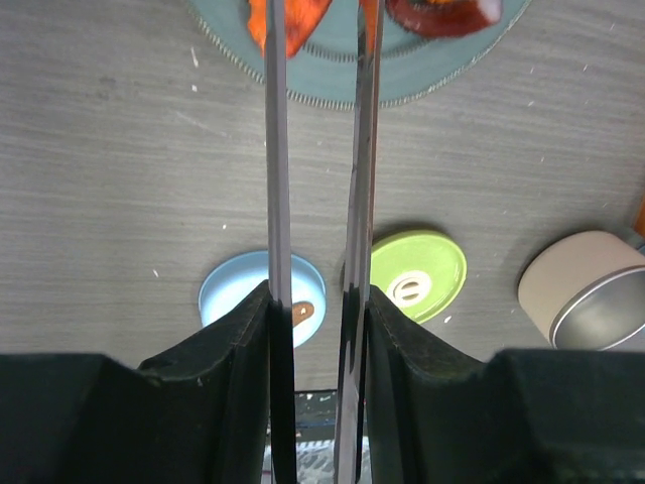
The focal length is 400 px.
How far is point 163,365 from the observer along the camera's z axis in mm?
72

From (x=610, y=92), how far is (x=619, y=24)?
0.048 meters

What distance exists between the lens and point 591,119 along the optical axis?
309mm

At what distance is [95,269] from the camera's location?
29.9 cm

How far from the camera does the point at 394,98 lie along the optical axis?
0.245m

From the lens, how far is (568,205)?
0.359m

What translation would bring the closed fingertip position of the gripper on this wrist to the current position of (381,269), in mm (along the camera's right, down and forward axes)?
(53, 6, 193)

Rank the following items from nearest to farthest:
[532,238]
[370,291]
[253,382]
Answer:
[253,382] → [370,291] → [532,238]

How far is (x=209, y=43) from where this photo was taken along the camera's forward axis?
225 millimetres

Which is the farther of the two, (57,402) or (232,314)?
(232,314)

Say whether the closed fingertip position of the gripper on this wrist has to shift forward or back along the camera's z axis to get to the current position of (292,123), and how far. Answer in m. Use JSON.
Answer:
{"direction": "forward", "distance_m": 0.113}

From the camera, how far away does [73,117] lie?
23.3 centimetres

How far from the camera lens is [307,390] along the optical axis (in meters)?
0.452

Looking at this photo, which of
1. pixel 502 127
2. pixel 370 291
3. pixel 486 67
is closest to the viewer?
pixel 370 291

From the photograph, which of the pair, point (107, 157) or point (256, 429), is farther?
point (107, 157)

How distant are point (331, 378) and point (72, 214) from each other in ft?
1.005

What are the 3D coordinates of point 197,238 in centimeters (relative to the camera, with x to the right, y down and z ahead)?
(-9.6, -0.4, 30.1)

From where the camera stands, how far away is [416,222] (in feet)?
1.099

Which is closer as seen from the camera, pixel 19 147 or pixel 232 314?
pixel 232 314

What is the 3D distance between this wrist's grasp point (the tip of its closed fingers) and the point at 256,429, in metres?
0.059

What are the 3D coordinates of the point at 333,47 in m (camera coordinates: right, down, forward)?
(0.006, -0.113, 0.227)

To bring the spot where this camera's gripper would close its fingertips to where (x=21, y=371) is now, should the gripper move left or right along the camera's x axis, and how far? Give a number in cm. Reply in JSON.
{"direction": "left", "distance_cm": 2.4}

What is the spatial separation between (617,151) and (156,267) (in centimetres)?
39.4

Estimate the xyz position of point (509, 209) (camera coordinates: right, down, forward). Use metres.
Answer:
(0.165, -0.030, 0.348)

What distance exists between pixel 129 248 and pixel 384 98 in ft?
0.693

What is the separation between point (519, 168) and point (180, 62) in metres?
0.266

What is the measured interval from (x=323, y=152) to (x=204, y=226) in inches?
4.09
